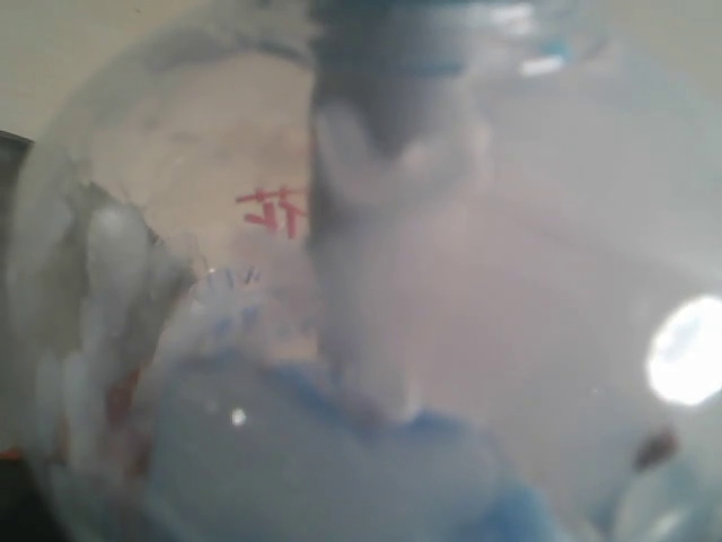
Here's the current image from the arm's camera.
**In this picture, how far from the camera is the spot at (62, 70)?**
Somewhere near 30.9 centimeters.

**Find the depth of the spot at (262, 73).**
Approximately 32.8 centimeters.

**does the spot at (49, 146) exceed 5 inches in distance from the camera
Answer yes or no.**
Yes.

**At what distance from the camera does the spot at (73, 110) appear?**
Estimated at 28.7 centimeters.

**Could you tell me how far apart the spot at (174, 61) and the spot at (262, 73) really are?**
5.0 centimeters

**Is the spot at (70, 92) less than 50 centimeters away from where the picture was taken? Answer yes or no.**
Yes.

